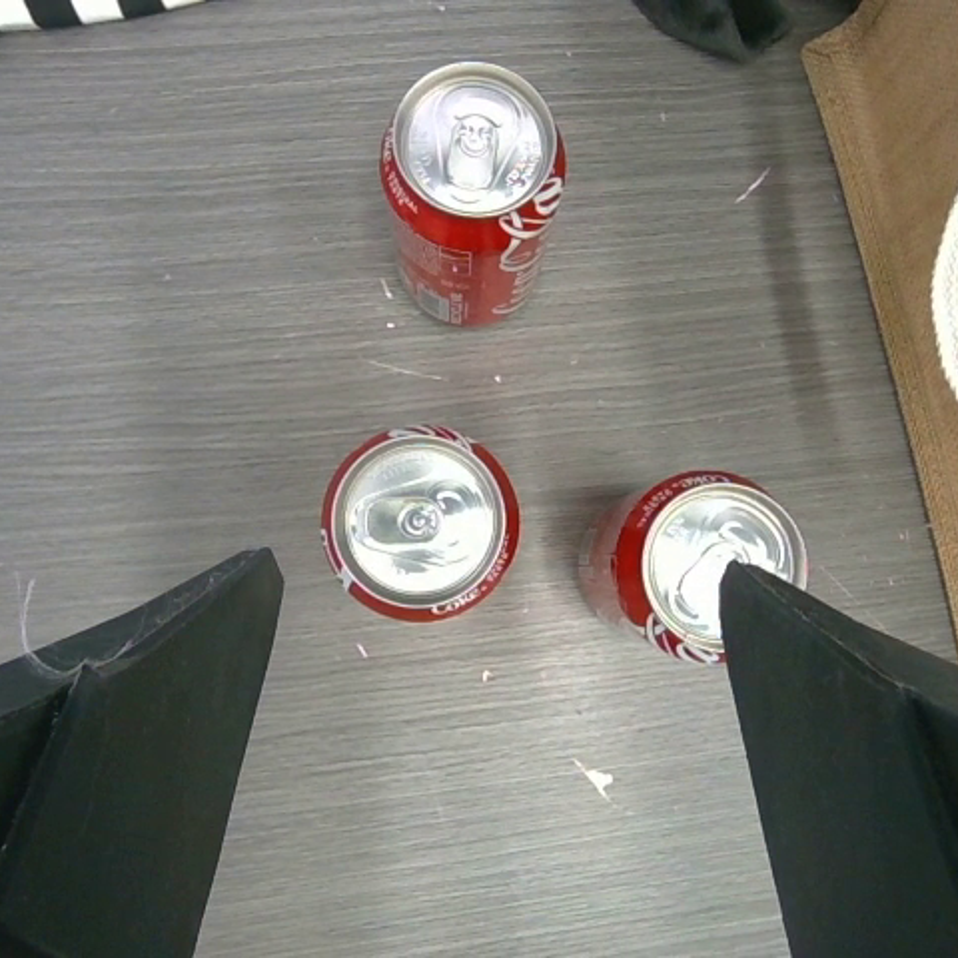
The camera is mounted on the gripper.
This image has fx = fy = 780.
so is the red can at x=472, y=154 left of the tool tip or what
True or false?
True.
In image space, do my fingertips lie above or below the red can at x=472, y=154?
Below.
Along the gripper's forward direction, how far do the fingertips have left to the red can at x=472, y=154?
16.2 cm forward.
